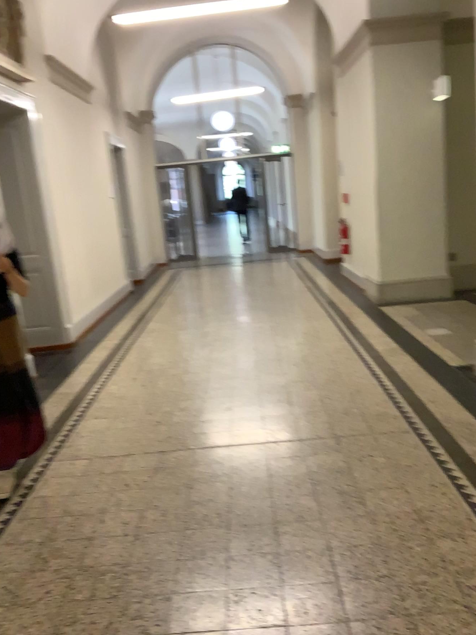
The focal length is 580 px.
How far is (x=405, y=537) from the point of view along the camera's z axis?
7.59 ft

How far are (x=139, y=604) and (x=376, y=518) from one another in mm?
1025

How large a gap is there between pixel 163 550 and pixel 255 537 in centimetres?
38

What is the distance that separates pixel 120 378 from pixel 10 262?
184cm

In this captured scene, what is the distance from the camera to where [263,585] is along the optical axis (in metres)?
2.12

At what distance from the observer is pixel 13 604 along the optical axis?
7.06 feet

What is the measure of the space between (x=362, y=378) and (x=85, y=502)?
2160 millimetres

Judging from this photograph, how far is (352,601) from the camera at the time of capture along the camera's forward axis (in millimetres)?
2001

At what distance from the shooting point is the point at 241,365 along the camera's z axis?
478cm

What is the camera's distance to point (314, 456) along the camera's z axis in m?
3.06

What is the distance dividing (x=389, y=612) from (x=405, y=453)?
3.71 ft

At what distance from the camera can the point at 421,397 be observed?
12.1 feet

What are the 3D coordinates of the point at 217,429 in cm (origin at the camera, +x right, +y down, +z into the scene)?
(-12, 68, 353)

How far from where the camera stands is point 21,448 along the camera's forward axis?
122 inches

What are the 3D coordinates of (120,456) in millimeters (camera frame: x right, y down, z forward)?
(-665, 788, 3282)

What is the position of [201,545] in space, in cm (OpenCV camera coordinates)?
(-15, 93, 238)

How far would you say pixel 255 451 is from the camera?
3192 mm
